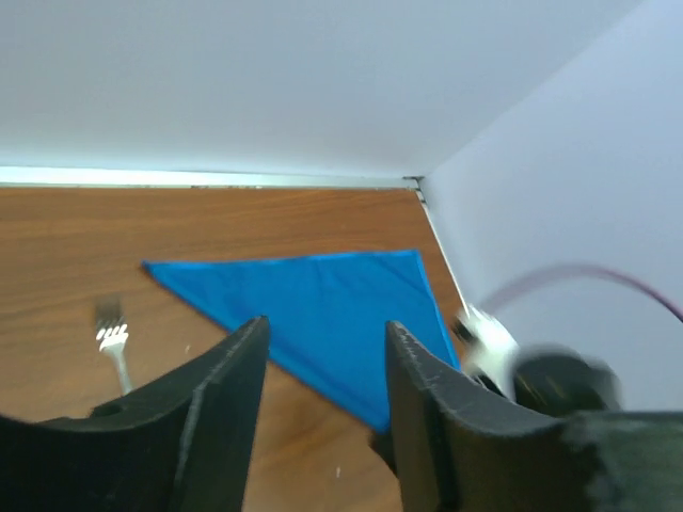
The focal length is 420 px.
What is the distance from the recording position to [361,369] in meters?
0.607

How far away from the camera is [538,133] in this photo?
0.718m

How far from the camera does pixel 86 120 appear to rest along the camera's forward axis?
445 millimetres

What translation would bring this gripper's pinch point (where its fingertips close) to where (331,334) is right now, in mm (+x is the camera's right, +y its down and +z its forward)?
(-17, 84, 454)

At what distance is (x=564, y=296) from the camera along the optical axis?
70.9cm

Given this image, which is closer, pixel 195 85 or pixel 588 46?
pixel 195 85

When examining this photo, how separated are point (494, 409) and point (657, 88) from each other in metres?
0.705

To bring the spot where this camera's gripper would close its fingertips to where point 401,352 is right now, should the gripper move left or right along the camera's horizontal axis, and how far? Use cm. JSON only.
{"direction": "right", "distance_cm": 2.2}

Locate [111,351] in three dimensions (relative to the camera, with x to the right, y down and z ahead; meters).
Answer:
(-0.252, 0.098, 0.439)

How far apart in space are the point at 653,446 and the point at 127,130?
555mm

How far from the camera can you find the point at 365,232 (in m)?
0.730

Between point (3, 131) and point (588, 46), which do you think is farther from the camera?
point (588, 46)

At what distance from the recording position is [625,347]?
64.1 centimetres

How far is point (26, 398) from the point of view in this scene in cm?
38.6

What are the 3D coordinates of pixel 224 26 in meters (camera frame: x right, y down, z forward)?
(-0.120, -0.226, 0.399)

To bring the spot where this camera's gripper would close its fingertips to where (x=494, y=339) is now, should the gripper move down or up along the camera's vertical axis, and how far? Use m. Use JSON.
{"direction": "down", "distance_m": 0.050}

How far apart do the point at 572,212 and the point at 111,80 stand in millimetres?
676

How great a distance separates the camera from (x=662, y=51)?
22.55 inches

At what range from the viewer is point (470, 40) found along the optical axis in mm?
539

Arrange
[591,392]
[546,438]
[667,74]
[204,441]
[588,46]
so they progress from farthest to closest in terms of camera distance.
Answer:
[588,46]
[667,74]
[591,392]
[204,441]
[546,438]

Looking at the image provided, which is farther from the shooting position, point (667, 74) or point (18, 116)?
point (667, 74)

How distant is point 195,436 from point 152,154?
0.538m

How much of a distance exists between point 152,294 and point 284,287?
0.174 meters

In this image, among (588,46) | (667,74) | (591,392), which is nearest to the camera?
(591,392)

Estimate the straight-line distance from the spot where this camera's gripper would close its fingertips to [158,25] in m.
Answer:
0.368

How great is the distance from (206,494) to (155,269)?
0.465 meters

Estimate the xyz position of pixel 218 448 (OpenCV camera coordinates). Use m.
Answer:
(-0.028, 0.041, 0.090)
